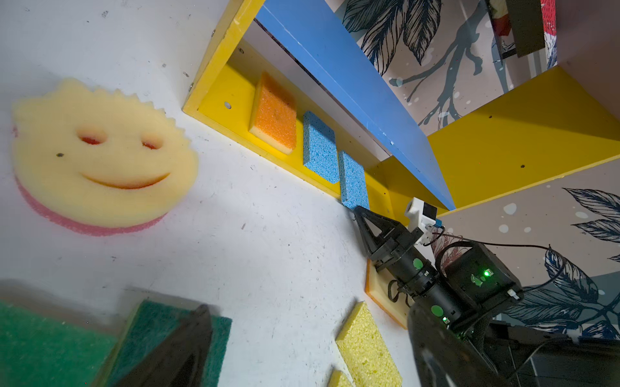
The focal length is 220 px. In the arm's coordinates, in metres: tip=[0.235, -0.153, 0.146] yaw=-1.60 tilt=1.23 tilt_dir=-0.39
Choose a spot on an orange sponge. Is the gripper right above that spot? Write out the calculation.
Orange sponge: at (274, 113)
Going straight down, the gripper lands at: (183, 333)
Gap right in the picture ≈ 0.037 m
Gap up in the picture ≈ 0.257 m
Picture right, in the arm's axes = (cos(yaw), sin(yaw)) = (cos(-1.60), sin(-1.60)) = (-0.029, -1.000)
Picture up, in the arm's axes = (-sin(yaw), cos(yaw)) = (1.000, -0.029)
Move = gap right × picture right + gap up × picture up = 0.037 × (-0.029, -1.000) + 0.257 × (1.000, -0.029) = (0.256, -0.044) m
Goal = tip + move = (0.235, -0.153) + (0.256, -0.044) = (0.491, -0.197) m
Distance to move = √(0.256² + (-0.044)²) = 0.260 m
Lined up (within 0.02 m)? 0.260 ≥ 0.02, so no
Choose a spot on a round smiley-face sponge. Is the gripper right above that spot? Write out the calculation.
Round smiley-face sponge: at (106, 160)
Going straight down, the gripper lands at: (183, 333)
Gap right in the picture ≈ -0.092 m
Gap up in the picture ≈ 0.091 m
Picture right, in the arm's axes = (cos(yaw), sin(yaw)) = (cos(-1.60), sin(-1.60)) = (-0.029, -1.000)
Picture up, in the arm's axes = (-sin(yaw), cos(yaw)) = (1.000, -0.029)
Move = gap right × picture right + gap up × picture up = -0.092 × (-0.029, -1.000) + 0.091 × (1.000, -0.029) = (0.094, 0.089) m
Goal = tip + move = (0.235, -0.153) + (0.094, 0.089) = (0.329, -0.064) m
Distance to move = √(0.094² + 0.089²) = 0.129 m
Lined up (within 0.02 m)? 0.129 ≥ 0.02, so no
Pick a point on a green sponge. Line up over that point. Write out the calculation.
Green sponge: at (156, 319)
Going straight down, the gripper lands at: (183, 333)
Gap right in the picture ≈ -0.026 m
Gap up in the picture ≈ 0.007 m
Picture right, in the arm's axes = (cos(yaw), sin(yaw)) = (cos(-1.60), sin(-1.60)) = (-0.029, -1.000)
Picture up, in the arm's axes = (-sin(yaw), cos(yaw)) = (1.000, -0.029)
Move = gap right × picture right + gap up × picture up = -0.026 × (-0.029, -1.000) + 0.007 × (1.000, -0.029) = (0.008, 0.026) m
Goal = tip + move = (0.235, -0.153) + (0.008, 0.026) = (0.243, -0.127) m
Distance to move = √(0.008² + 0.026²) = 0.027 m
Lined up before moving (within 0.02 m)? 0.027 ≥ 0.02, so no
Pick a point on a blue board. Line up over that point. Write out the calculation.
Blue board: at (304, 24)
Going straight down, the gripper lands at: (183, 333)
Gap right in the picture ≈ -0.010 m (measured parallel to the ground, though from here the point appears right of the landing spot)
Gap up in the picture ≈ 0.246 m
Picture right, in the arm's axes = (cos(yaw), sin(yaw)) = (cos(-1.60), sin(-1.60)) = (-0.029, -1.000)
Picture up, in the arm's axes = (-sin(yaw), cos(yaw)) = (1.000, -0.029)
Move = gap right × picture right + gap up × picture up = -0.010 × (-0.029, -1.000) + 0.246 × (1.000, -0.029) = (0.246, 0.003) m
Goal = tip + move = (0.235, -0.153) + (0.246, 0.003) = (0.481, -0.150) m
Distance to move = √(0.246² + 0.003²) = 0.246 m
Lined up before moving (within 0.02 m)? 0.246 ≥ 0.02, so no
